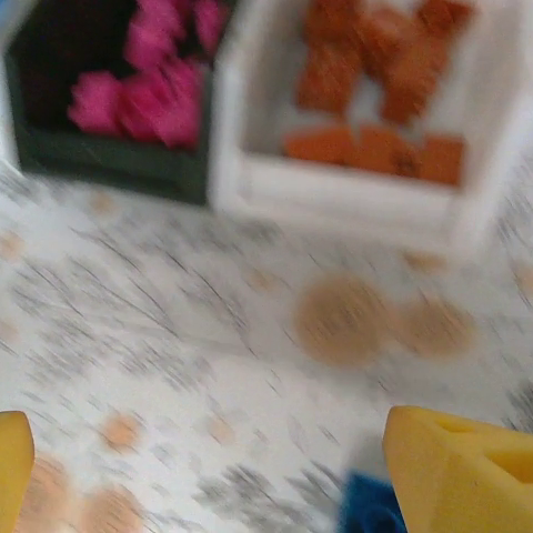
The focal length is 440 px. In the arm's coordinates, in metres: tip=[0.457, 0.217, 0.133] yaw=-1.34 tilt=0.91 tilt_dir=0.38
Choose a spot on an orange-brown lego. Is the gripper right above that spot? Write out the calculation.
Orange-brown lego: pixel (331, 71)
Going straight down, the gripper lands at: (255, 455)
Error right in the picture ≈ 0.059 m
Error up in the picture ≈ 0.195 m
Picture right, in the arm's axes = (cos(yaw), sin(yaw)) = (cos(-1.34), sin(-1.34)) = (0.229, -0.973)
Picture up, in the arm's axes = (-sin(yaw), cos(yaw)) = (0.973, 0.229)
Move = error right * picture right + error up * picture up = 0.059 * (0.229, -0.973) + 0.195 * (0.973, 0.229) = (0.203, -0.013) m
Goal = tip + move = (0.457, 0.217) + (0.203, -0.013) = (0.660, 0.204) m
Distance to move = sqrt(0.203^2 + (-0.013)^2) = 0.203 m
Lined up (within 0.02 m)? 0.203 >= 0.02, so no
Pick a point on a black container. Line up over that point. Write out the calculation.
Black container: pixel (46, 63)
Going straight down, the gripper lands at: (255, 455)
Error right in the picture ≈ -0.095 m
Error up in the picture ≈ 0.198 m
Picture right, in the arm's axes = (cos(yaw), sin(yaw)) = (cos(-1.34), sin(-1.34)) = (0.229, -0.973)
Picture up, in the arm's axes = (-sin(yaw), cos(yaw)) = (0.973, 0.229)
Move = error right * picture right + error up * picture up = -0.095 * (0.229, -0.973) + 0.198 * (0.973, 0.229) = (0.171, 0.138) m
Goal = tip + move = (0.457, 0.217) + (0.171, 0.138) = (0.628, 0.355) m
Distance to move = sqrt(0.171^2 + 0.138^2) = 0.220 m
Lined up before the move (within 0.02 m)? 0.220 >= 0.02, so no
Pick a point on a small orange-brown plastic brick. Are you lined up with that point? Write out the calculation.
Small orange-brown plastic brick: pixel (442, 154)
Going straight down, the gripper lands at: (255, 455)
Error right in the picture ≈ 0.097 m
Error up in the picture ≈ 0.121 m
Picture right, in the arm's axes = (cos(yaw), sin(yaw)) = (cos(-1.34), sin(-1.34)) = (0.229, -0.973)
Picture up, in the arm's axes = (-sin(yaw), cos(yaw)) = (0.973, 0.229)
Move = error right * picture right + error up * picture up = 0.097 * (0.229, -0.973) + 0.121 * (0.973, 0.229) = (0.140, -0.067) m
Goal = tip + move = (0.457, 0.217) + (0.140, -0.067) = (0.597, 0.150) m
Distance to move = sqrt(0.140^2 + (-0.067)^2) = 0.155 m
Lined up (within 0.02 m)? 0.155 >= 0.02, so no
